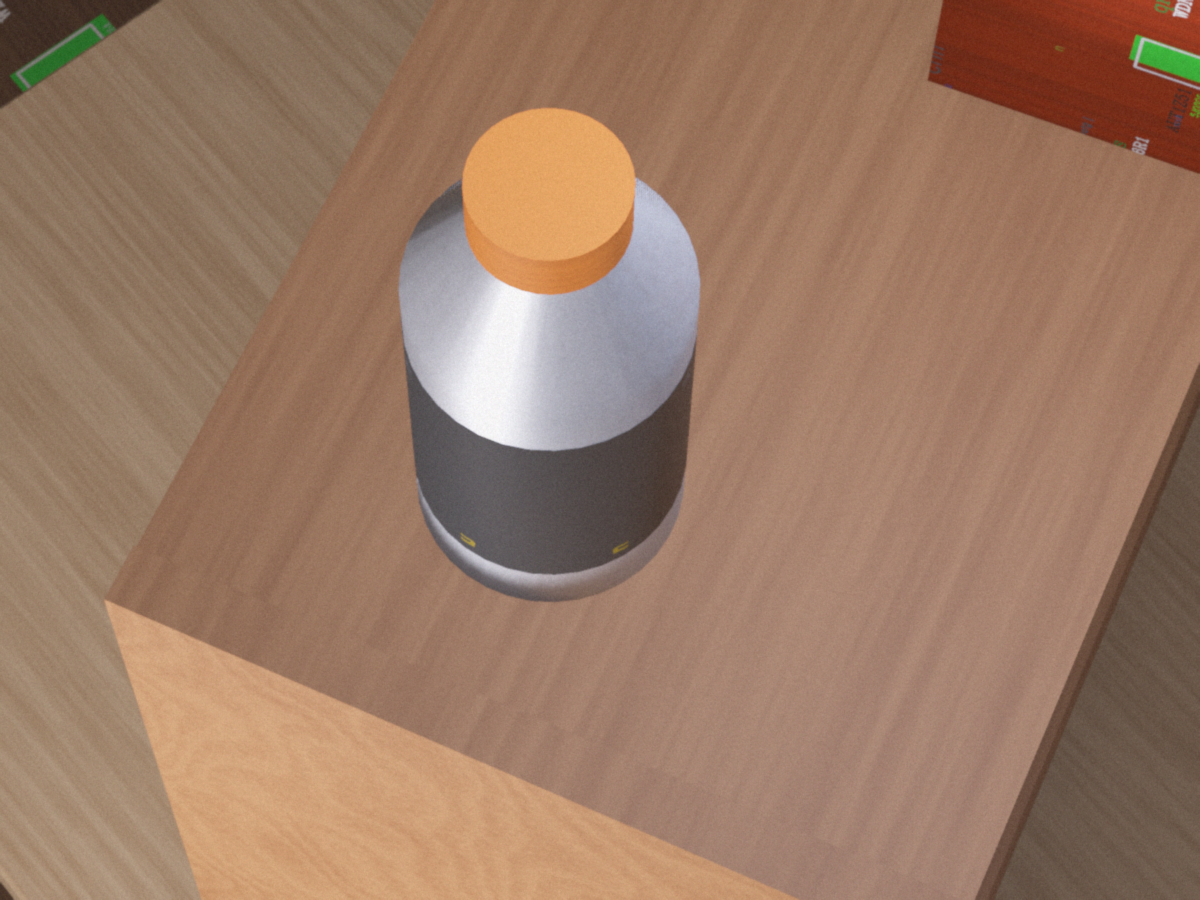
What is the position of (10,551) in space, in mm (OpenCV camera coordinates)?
(-229, 39, 1341)

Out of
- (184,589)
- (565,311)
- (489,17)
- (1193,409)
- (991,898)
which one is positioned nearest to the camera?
(565,311)

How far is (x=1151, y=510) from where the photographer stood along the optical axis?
133.9 cm

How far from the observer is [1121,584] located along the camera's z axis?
4.352 ft

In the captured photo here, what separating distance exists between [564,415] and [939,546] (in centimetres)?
11.8

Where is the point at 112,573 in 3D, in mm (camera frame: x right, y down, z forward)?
(-189, 48, 1338)

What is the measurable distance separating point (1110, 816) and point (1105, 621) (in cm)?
7.5

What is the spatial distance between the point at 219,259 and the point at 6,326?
89 millimetres

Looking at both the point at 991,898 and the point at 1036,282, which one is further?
the point at 991,898

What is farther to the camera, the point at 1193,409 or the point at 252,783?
the point at 1193,409

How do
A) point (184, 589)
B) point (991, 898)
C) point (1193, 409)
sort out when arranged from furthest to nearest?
point (1193, 409) → point (991, 898) → point (184, 589)

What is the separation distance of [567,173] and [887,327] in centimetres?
14.7

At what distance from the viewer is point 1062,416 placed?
2.359 ft

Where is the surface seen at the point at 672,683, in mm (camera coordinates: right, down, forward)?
(15, 47, 694)

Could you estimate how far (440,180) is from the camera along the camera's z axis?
0.741 metres

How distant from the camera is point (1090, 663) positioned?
131.3 centimetres

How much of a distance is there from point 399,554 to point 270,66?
0.755m

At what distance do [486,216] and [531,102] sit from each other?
159mm

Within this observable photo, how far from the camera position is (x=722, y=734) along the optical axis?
0.690 metres

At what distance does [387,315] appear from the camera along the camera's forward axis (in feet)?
2.386

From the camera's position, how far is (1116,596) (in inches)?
52.14

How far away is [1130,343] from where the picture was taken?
726 mm
